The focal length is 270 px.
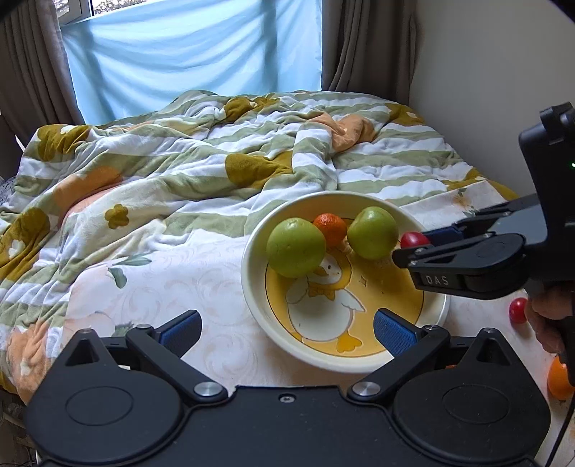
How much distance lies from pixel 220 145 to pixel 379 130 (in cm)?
52.2

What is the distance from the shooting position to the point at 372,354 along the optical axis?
202 mm

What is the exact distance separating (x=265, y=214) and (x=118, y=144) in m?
0.52

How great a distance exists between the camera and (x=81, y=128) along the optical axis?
62.7 centimetres

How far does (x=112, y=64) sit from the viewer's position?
85.5 centimetres

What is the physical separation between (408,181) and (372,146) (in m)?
0.22

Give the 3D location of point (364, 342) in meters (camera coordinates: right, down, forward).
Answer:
(0.065, 0.078, 0.213)

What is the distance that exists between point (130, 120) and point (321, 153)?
2.906ft

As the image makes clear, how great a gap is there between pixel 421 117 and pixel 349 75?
42.0 centimetres

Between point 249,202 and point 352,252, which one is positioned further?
point 249,202

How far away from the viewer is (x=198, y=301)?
0.812ft

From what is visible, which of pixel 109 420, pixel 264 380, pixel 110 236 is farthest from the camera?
pixel 110 236

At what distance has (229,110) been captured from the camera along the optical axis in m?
0.88

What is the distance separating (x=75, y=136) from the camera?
616mm

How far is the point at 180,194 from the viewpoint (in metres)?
0.60

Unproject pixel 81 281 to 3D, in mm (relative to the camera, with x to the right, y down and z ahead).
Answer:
(-255, 38, 258)

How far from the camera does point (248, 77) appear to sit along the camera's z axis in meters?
1.14

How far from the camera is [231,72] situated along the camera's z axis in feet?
3.59

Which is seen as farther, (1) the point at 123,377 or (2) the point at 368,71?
(2) the point at 368,71

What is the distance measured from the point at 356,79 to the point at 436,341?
1.36 m

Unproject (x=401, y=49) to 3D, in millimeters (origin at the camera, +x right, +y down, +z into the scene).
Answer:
(537, -947, 909)

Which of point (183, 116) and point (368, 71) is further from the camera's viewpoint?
point (368, 71)

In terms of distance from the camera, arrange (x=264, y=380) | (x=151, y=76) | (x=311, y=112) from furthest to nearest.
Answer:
1. (x=151, y=76)
2. (x=311, y=112)
3. (x=264, y=380)
